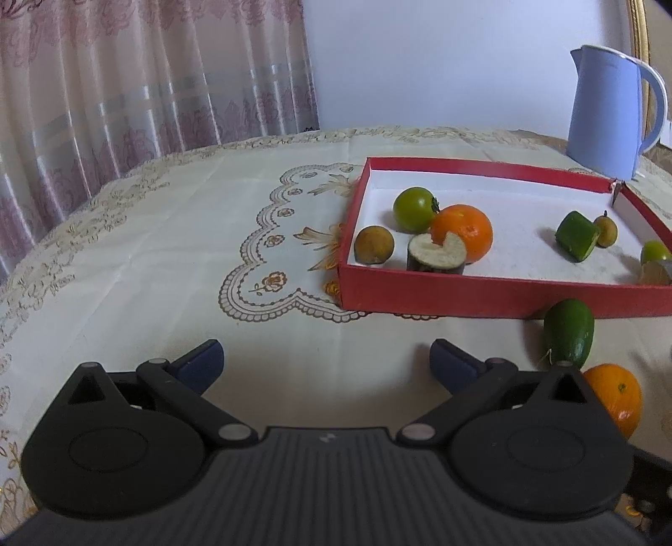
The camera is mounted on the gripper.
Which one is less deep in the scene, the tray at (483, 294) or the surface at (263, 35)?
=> The tray at (483, 294).
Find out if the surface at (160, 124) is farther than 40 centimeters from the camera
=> Yes.
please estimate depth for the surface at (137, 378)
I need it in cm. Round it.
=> About 8 centimeters.
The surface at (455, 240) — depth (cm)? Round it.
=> About 17 centimeters.
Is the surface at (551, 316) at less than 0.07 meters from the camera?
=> No.
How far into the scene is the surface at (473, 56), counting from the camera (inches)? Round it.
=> About 32 inches.
